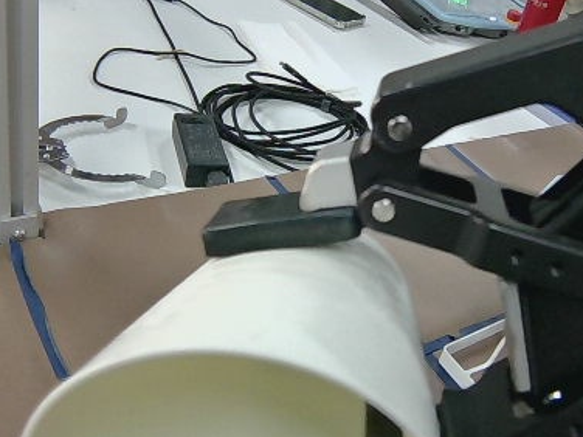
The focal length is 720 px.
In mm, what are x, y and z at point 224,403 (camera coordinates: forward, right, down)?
(190, -17, 47)

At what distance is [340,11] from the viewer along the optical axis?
1.259 metres

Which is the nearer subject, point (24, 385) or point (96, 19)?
point (24, 385)

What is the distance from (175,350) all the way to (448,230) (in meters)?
0.069

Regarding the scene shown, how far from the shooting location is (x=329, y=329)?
13.6 centimetres

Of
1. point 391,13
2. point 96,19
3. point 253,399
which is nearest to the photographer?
point 253,399

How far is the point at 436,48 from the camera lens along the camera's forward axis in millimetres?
1239

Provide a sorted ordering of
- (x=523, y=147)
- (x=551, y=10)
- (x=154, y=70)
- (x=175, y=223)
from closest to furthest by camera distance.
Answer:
(x=175, y=223)
(x=523, y=147)
(x=154, y=70)
(x=551, y=10)

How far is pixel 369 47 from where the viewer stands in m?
1.185

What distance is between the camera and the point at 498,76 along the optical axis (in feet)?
0.479

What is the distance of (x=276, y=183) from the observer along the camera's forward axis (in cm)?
69.0

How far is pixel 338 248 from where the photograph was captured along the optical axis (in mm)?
183

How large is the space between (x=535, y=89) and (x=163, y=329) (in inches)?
3.49

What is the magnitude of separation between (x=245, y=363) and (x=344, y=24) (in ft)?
3.597

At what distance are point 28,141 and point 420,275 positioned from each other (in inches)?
12.93

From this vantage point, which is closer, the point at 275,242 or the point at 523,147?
the point at 275,242

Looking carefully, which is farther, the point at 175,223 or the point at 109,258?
the point at 175,223

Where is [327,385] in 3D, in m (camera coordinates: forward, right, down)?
(0.199, 0.010, 0.045)

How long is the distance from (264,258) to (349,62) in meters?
0.987

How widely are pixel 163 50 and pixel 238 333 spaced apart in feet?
3.122

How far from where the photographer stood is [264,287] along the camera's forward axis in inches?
5.85

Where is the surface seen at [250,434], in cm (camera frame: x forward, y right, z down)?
(19.1, -1.0, 5.6)

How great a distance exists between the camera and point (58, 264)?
555 mm
